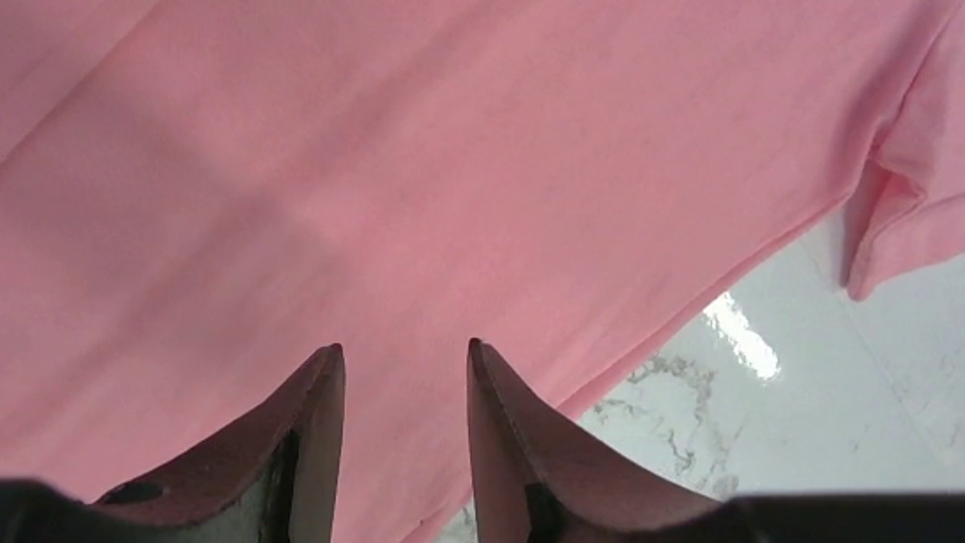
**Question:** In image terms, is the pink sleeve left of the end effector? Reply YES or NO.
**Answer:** NO

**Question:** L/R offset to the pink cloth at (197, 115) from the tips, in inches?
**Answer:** left 1.9

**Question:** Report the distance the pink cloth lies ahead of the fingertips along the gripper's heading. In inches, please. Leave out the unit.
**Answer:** 2.0

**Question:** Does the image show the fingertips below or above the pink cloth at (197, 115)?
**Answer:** below

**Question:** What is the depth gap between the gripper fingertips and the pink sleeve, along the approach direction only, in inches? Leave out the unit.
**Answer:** 3.5

